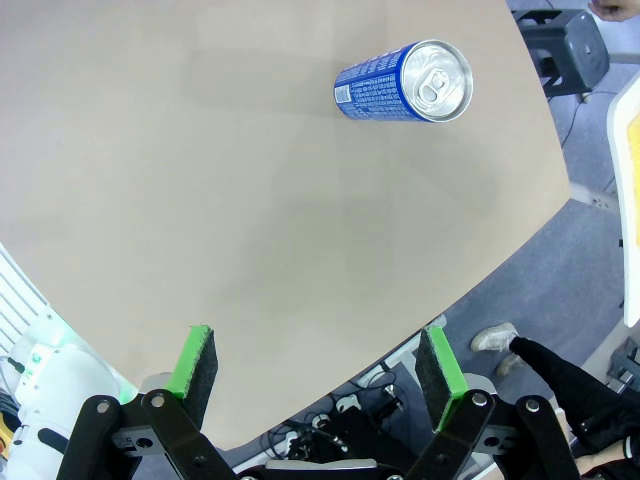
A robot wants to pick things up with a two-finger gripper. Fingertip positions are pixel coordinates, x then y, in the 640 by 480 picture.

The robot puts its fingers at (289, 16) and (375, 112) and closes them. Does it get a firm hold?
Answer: No

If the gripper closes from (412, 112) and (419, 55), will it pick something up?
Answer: No

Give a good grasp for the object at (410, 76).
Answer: [[404, 32], [424, 135]]

